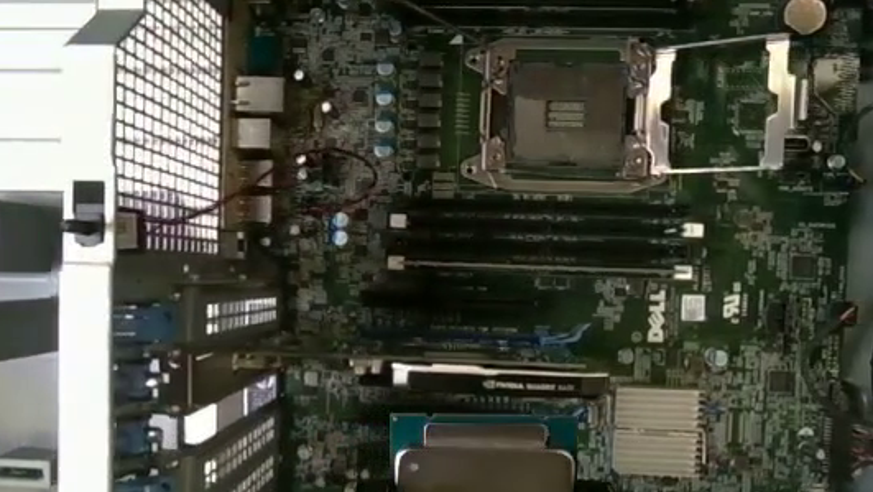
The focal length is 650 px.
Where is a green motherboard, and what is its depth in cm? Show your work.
Pixel: (510, 227)
Endpoints: (255, 235), (845, 241)
Size in pixels = sqrt((845 - 255)**2 + (241 - 235)**2) = 590 px
Actual size ~ 29.9 cm
Depth = focal length * actual size / size in pixels = 650 * 29.9 / 590 = 32.9 cm
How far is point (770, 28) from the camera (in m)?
0.320
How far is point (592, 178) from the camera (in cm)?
32.8
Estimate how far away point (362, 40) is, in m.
0.334
